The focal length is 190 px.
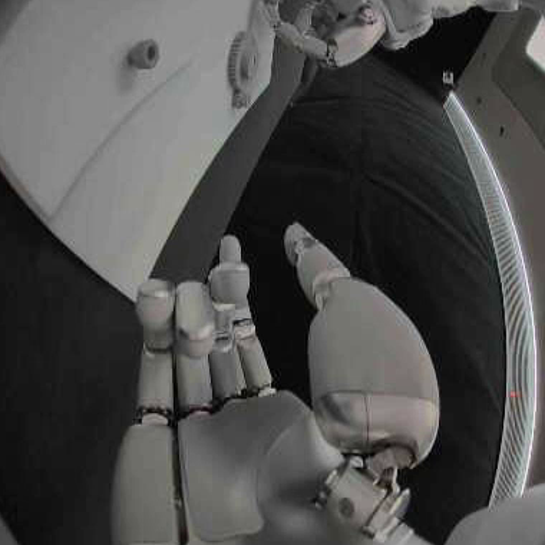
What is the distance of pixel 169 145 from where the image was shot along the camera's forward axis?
0.139 meters

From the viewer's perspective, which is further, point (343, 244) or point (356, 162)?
point (356, 162)

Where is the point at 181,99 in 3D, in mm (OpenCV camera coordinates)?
(-78, -119, 130)

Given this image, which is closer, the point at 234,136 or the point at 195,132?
the point at 195,132

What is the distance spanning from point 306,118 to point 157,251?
3.255 feet

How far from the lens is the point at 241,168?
1.186ft

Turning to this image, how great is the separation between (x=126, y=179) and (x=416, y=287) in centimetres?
85.4

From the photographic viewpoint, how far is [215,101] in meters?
0.182

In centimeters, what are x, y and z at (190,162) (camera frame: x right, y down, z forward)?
(-8.6, -9.2, 17.8)

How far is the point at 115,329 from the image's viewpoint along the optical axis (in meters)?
0.133

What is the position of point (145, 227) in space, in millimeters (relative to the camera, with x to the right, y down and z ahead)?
(-108, -32, 142)

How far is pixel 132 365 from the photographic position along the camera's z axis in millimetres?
159

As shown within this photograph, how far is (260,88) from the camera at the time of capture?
11.50 inches

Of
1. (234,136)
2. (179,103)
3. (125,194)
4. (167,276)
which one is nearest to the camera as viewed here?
(125,194)

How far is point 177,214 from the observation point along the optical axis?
18.4 cm

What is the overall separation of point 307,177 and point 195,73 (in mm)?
674

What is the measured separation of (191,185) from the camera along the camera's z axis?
194 mm

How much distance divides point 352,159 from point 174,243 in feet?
2.919

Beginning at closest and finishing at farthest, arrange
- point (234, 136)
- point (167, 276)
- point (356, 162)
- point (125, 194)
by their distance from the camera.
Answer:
point (125, 194)
point (167, 276)
point (234, 136)
point (356, 162)

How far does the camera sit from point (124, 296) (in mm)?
140

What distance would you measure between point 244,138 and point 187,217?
18.4 cm

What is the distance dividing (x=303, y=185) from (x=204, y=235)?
54.7 cm
